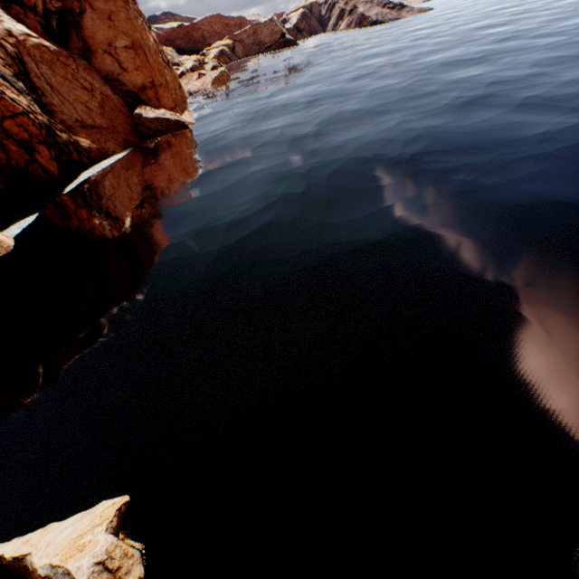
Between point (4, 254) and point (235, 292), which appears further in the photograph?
point (4, 254)

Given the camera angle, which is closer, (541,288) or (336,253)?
(541,288)

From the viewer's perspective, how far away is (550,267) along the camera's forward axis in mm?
9062

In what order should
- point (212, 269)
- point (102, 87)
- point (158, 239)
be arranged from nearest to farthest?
point (212, 269) → point (158, 239) → point (102, 87)

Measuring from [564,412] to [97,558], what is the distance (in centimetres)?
947

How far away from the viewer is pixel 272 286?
35.0 feet

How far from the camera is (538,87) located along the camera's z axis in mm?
21656

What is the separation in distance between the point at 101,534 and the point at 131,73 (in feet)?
148

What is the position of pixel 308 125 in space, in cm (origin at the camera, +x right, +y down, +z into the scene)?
(168, -1416, 2497)

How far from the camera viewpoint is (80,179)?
81.5 feet

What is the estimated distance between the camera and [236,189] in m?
17.7

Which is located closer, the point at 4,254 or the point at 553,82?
the point at 4,254

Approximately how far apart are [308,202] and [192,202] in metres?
7.35

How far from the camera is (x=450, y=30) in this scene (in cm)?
5394

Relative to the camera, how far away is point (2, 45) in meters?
23.1

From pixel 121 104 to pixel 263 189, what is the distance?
26.1 m

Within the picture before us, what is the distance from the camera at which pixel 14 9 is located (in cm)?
2656

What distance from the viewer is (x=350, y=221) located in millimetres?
12953

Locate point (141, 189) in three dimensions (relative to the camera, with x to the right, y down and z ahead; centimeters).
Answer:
(-1053, -712, 2061)

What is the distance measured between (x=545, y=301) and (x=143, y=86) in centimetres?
4590

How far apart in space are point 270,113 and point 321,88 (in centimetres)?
987

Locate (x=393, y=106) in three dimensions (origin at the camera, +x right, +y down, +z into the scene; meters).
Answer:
(8.87, -15.68, 24.78)

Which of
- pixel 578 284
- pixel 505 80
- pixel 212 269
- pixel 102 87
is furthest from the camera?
pixel 102 87
